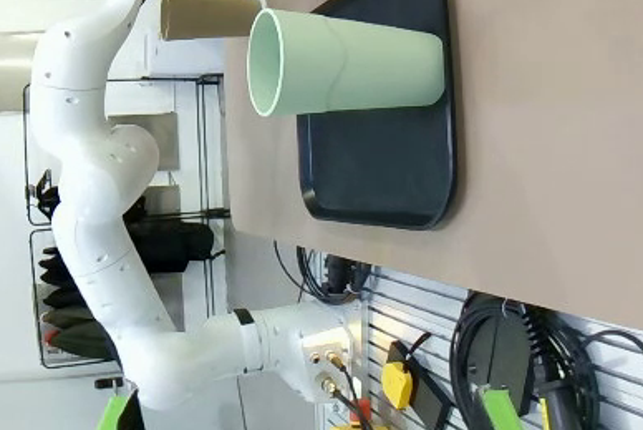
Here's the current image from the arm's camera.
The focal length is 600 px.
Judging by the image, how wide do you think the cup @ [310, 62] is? Just about 2.9 inches.
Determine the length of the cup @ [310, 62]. 6.7 inches, roughly.
